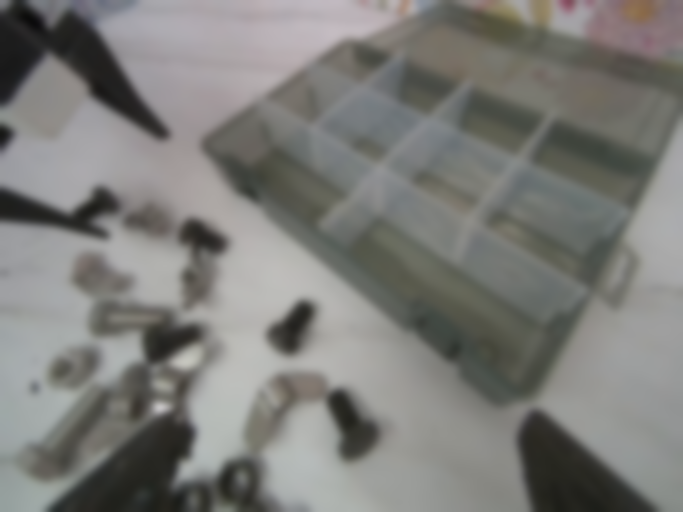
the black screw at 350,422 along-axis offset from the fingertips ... 0.07 metres
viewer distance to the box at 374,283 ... 0.21 metres
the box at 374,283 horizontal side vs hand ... right
